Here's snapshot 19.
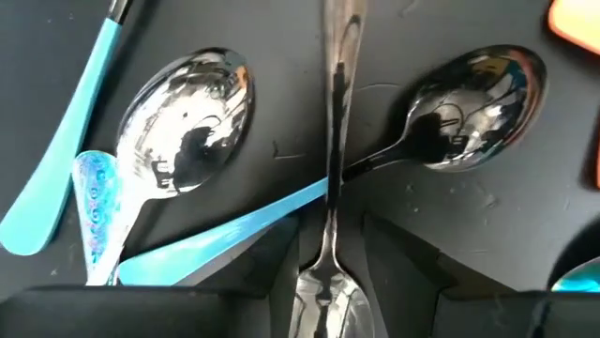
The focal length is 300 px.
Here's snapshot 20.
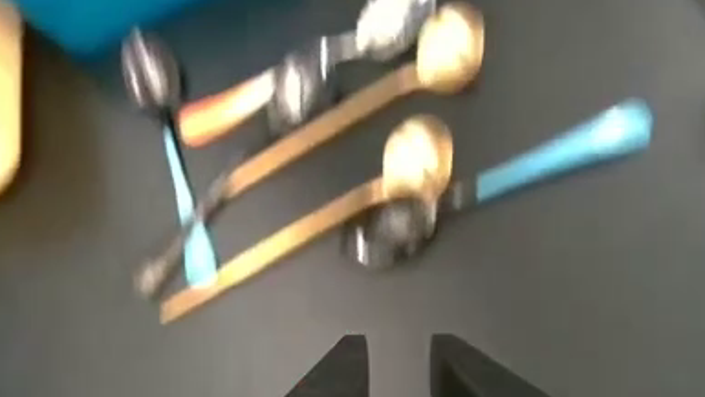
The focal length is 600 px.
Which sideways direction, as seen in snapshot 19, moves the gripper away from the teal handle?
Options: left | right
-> right
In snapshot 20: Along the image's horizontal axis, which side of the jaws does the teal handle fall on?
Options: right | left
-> right
